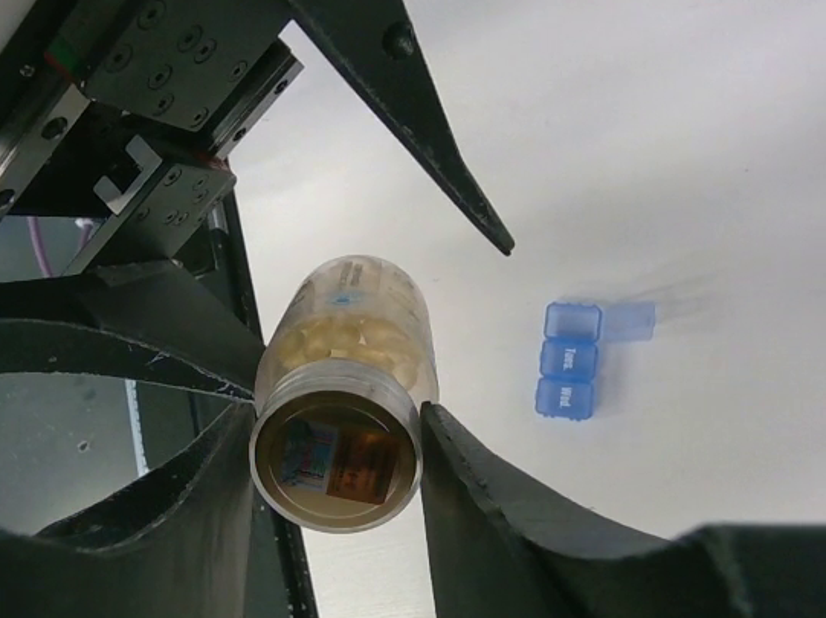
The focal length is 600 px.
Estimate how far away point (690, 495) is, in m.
0.413
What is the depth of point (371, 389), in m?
0.134
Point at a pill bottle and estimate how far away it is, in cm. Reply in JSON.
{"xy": [345, 376], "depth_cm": 13.5}
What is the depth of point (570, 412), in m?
0.430
